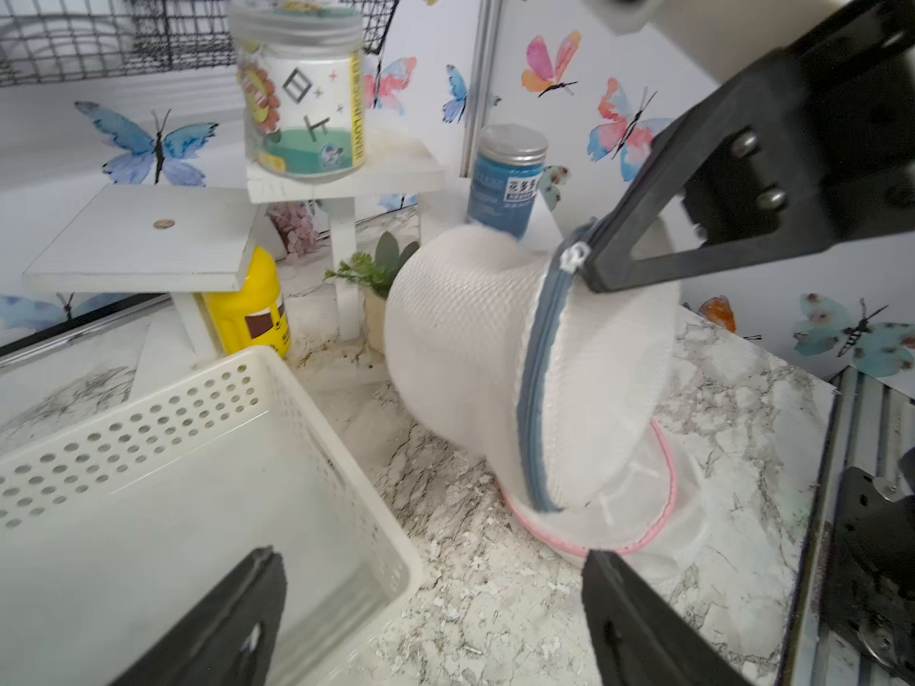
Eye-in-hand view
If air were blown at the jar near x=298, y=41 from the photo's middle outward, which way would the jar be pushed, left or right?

left

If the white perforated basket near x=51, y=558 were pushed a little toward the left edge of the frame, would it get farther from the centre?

yes

